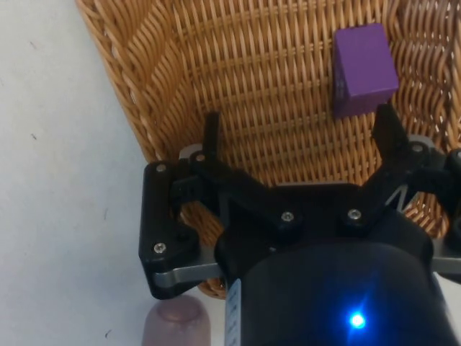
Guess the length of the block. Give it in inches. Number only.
2.3
